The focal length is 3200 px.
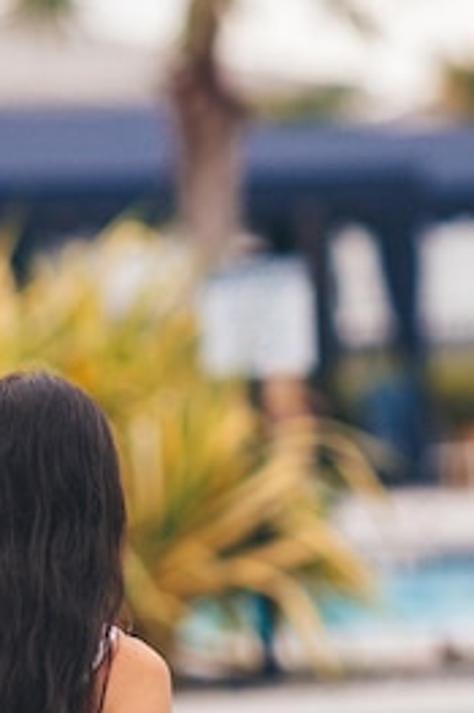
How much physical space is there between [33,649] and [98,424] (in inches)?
12.9

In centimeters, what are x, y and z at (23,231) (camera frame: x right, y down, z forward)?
(-177, -103, 2641)

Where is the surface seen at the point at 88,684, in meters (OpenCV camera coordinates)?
(-0.21, 0.46, 4.47)

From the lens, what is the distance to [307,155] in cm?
2652

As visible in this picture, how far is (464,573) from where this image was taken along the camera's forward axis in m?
18.8

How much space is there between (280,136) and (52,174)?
2.70 m

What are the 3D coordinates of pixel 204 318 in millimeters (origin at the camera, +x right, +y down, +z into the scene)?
(-125, -145, 12283)

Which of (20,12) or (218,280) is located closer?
(218,280)

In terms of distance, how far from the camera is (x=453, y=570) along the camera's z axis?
1897 cm

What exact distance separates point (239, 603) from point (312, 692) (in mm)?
539

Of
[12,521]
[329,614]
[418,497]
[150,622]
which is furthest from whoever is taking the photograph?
[418,497]

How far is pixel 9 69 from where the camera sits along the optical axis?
166 ft

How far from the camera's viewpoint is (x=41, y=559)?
446cm

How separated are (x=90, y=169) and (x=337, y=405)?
2710 millimetres

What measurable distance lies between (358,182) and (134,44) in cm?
2216

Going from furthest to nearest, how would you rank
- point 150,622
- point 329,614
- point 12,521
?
point 329,614
point 150,622
point 12,521

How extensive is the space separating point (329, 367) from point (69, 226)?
2412mm

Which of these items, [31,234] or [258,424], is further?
[31,234]

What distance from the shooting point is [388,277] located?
87.8 feet

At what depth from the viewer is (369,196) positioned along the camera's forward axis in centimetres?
2608

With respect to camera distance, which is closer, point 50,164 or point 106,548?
point 106,548

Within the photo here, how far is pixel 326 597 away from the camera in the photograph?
1274 cm

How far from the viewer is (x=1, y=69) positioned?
5101 centimetres
